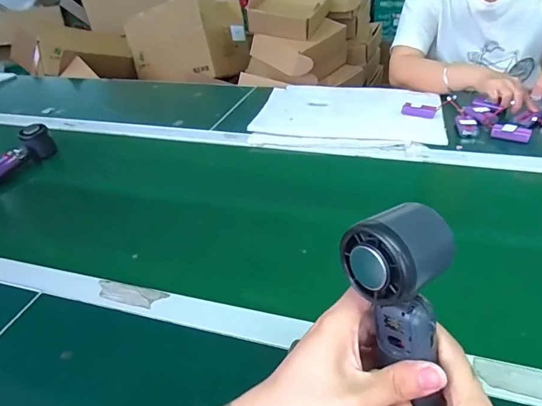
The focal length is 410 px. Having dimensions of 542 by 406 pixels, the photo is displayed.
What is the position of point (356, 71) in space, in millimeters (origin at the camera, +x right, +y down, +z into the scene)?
(262, -406, 1244)

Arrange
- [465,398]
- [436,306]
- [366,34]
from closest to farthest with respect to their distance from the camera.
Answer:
[465,398], [436,306], [366,34]

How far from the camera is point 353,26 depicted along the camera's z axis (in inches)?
51.42

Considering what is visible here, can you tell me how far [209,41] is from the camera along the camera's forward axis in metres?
1.332

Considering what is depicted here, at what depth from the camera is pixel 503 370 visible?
39.1 centimetres

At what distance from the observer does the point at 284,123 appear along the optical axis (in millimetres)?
887

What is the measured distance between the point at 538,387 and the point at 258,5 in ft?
3.799

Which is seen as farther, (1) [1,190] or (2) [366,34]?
(2) [366,34]

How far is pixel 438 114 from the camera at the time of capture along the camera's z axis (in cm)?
85.1

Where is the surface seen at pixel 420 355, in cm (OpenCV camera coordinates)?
(10.0, 10.2, 26.7)

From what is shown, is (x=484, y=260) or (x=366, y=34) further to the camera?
(x=366, y=34)

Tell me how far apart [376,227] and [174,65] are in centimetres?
135.0

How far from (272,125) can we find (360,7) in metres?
0.691

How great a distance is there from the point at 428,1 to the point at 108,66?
1.105 meters

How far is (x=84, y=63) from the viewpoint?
4.659 ft

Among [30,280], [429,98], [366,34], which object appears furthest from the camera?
[366,34]

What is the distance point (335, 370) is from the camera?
26.6 cm

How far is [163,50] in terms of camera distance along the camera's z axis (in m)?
1.429

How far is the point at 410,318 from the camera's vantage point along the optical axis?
0.264 metres

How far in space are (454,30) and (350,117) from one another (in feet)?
1.269

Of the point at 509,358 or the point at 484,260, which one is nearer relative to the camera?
the point at 509,358

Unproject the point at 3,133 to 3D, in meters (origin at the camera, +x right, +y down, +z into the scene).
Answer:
(-0.746, -0.194, 1.156)

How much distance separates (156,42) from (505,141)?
116.1cm
